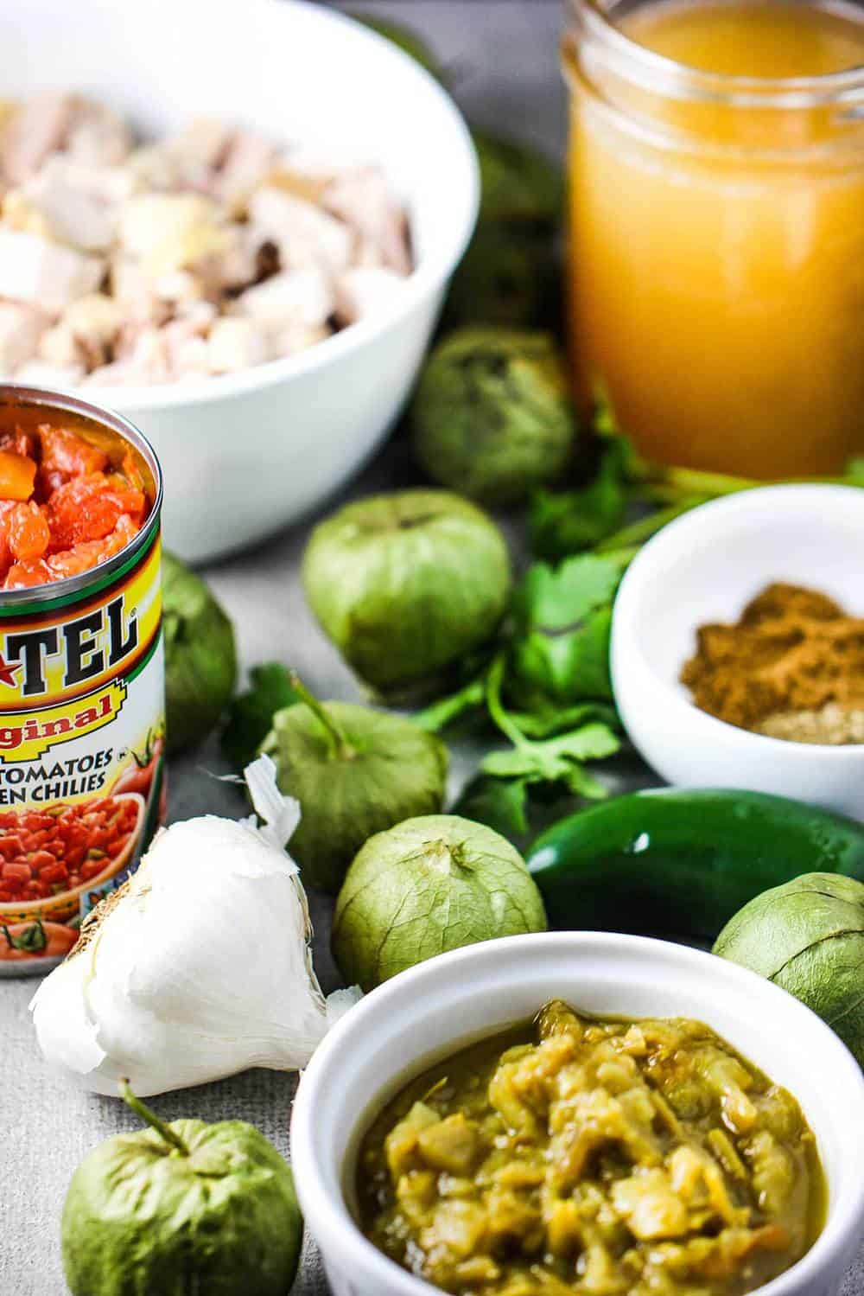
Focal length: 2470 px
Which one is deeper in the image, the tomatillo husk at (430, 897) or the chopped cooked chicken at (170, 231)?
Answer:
the chopped cooked chicken
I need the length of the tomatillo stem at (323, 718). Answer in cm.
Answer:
2.1 centimetres
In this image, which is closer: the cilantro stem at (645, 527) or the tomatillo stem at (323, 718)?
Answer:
the tomatillo stem
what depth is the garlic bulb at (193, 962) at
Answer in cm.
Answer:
43.1 centimetres
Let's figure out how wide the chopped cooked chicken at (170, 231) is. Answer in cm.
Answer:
1.7 centimetres
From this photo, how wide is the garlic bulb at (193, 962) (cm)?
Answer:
6.2 centimetres
